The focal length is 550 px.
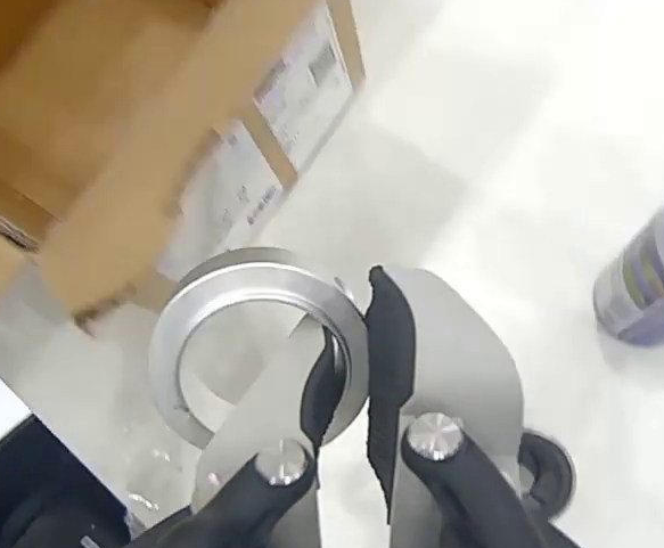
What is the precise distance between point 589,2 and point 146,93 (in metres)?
0.359

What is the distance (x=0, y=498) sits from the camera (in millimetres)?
725

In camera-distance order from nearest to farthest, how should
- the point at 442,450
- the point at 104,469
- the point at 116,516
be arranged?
the point at 442,450 → the point at 104,469 → the point at 116,516

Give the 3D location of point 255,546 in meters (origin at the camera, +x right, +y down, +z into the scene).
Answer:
(-0.012, 0.039, 0.076)

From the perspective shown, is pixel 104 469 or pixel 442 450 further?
pixel 104 469

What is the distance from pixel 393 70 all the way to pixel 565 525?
349mm

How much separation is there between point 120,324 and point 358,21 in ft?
1.000

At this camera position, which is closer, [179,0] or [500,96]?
[500,96]

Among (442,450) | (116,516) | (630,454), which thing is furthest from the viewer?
(116,516)

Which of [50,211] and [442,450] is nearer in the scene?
[442,450]

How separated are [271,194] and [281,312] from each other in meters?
0.085

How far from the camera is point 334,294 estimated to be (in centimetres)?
11.9

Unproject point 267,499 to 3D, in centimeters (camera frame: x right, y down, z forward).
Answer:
(-1.1, 3.3, 7.8)

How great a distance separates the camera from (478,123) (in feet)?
1.333

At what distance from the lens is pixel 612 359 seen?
0.338 metres

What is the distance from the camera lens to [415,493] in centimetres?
8.2

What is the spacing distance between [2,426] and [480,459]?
30.85 inches

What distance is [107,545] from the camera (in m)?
0.713

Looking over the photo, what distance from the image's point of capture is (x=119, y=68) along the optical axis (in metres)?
0.474

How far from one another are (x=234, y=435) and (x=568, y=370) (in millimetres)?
300

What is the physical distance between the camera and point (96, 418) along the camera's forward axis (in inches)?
15.62

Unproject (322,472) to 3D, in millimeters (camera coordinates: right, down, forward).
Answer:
(-11, 133, 356)

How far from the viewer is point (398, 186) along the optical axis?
40.5 centimetres
